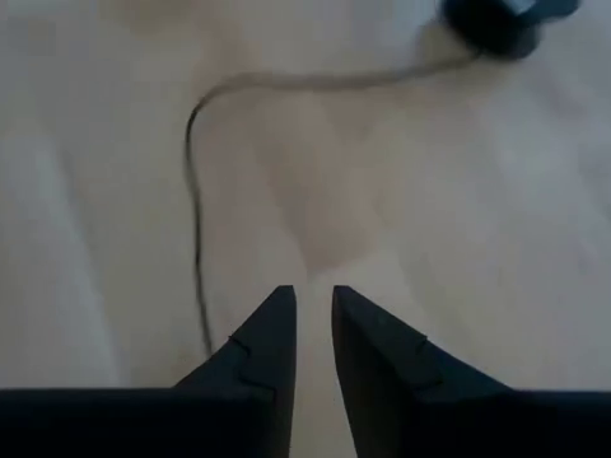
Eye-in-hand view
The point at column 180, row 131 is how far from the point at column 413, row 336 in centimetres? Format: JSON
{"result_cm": 15.4}
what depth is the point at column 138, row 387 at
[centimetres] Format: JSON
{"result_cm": 15.7}
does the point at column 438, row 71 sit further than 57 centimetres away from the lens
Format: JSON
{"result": false}
